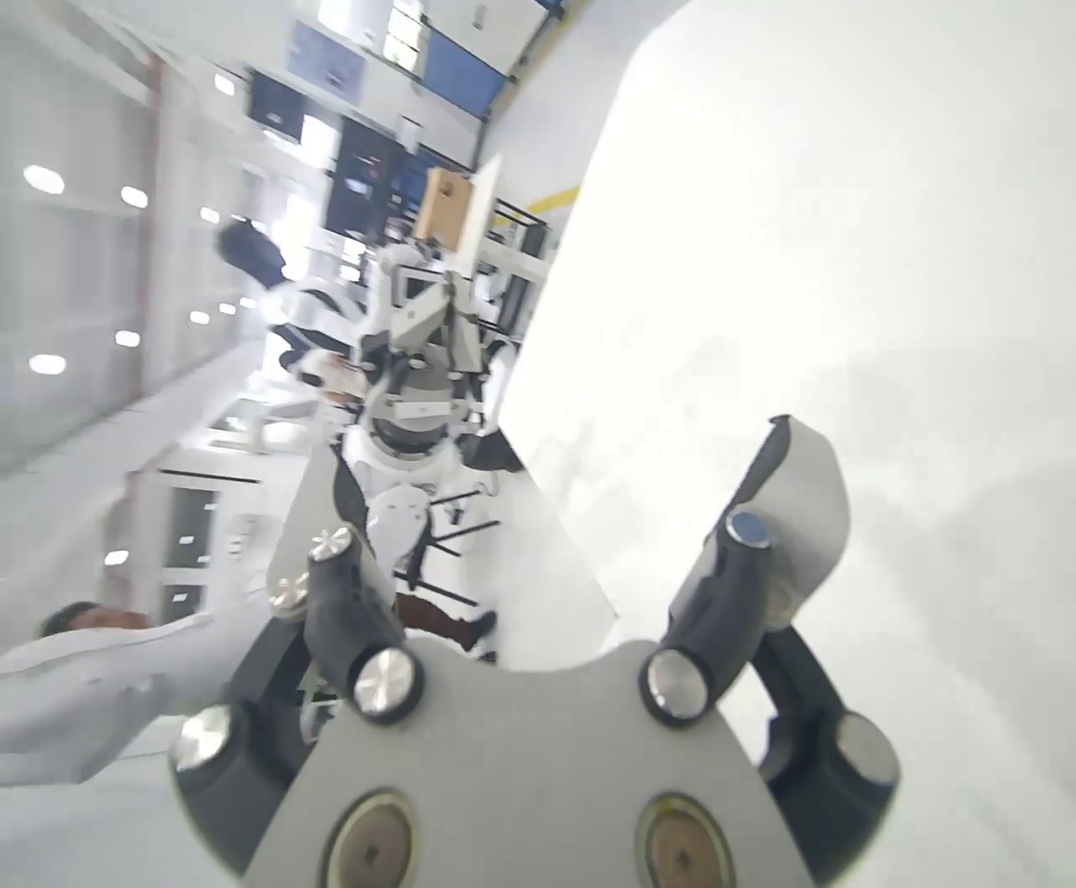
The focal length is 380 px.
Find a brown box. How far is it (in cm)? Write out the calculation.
Pixel: (446, 198)
Opposite edges: (435, 240), (452, 173)
Size in the image = sqrt((452 - 435)**2 + (240 - 173)**2) = 69 px
Real size ~ 29.3 cm
Depth = focal length * real size / size in the image = 380 * 29.3 / 69 = 161.4 cm
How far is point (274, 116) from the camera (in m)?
3.949
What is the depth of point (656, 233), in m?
0.392
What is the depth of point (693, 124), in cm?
37.5
